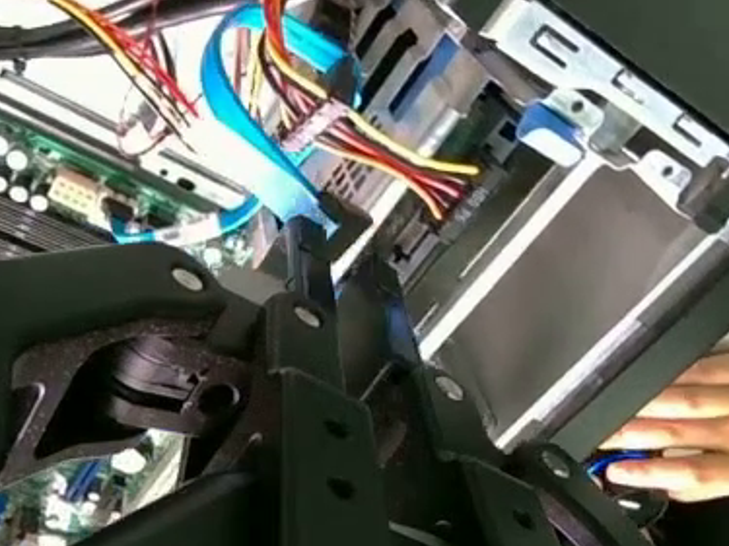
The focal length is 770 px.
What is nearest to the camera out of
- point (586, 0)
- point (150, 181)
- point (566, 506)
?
point (566, 506)

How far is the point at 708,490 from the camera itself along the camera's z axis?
481 mm

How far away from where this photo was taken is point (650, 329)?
236 mm

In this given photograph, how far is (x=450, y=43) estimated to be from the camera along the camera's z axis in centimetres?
23.3

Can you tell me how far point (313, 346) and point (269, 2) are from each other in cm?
10.7

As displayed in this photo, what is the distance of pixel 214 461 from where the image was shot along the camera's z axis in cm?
10.8

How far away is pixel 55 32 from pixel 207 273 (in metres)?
0.190

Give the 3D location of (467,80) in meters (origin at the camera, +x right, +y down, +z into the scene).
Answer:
(0.027, -0.051, 0.215)

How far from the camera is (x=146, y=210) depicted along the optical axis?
1.129 ft

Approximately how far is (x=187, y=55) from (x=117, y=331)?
9.60 inches

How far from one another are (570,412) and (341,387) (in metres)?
0.156

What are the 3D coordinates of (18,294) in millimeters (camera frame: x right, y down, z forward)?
(-41, 2, 87)

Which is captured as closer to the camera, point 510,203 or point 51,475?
point 510,203

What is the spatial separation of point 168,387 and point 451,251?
0.432 ft

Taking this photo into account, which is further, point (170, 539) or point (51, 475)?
point (51, 475)

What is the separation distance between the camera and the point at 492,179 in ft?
0.668

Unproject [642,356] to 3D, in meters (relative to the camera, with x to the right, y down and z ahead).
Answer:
(0.081, 0.025, 0.235)

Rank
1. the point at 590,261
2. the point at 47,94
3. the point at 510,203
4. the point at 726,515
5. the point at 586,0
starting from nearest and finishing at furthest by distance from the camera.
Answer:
the point at 586,0 < the point at 510,203 < the point at 590,261 < the point at 47,94 < the point at 726,515

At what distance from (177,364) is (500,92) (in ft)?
0.438

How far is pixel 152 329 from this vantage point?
0.336 feet

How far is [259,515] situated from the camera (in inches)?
3.20

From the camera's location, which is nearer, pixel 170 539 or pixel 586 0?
pixel 170 539

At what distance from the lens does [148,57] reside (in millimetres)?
252
